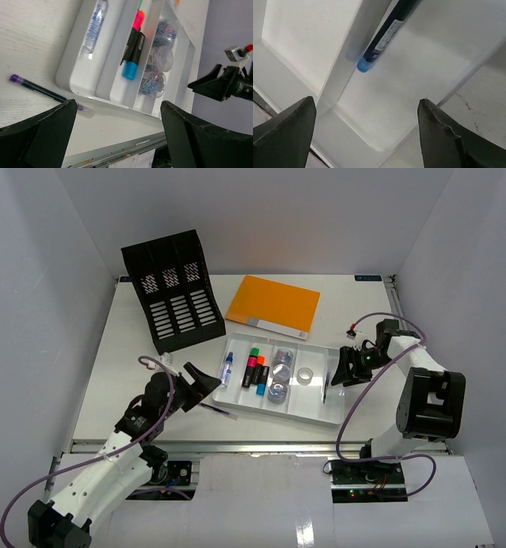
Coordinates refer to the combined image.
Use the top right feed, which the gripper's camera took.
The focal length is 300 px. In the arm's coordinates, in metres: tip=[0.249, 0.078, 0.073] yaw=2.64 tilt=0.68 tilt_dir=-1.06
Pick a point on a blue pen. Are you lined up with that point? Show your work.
Blue pen: at (401, 15)
Where the gripper would land if lowered straight down: (421, 58)
Offset right in the picture ≈ -0.011 m
Offset up in the picture ≈ 0.029 m
Picture right, in the arm's axes = (cos(yaw), sin(yaw)) = (cos(2.64), sin(2.64)) = (-0.877, 0.481)
Picture up, in the arm's axes = (-sin(yaw), cos(yaw)) = (-0.481, -0.877)
Move = offset right × picture right + offset up × picture up = -0.011 × (-0.877, 0.481) + 0.029 × (-0.481, -0.877) = (-0.004, -0.031) m
New position = tip + move = (0.249, 0.078) + (-0.004, -0.031) = (0.245, 0.047) m
Length of the move = √((-0.004)² + (-0.031)²) = 0.031 m
Lined up (within 0.02 m)? 0.031 ≥ 0.02, so no
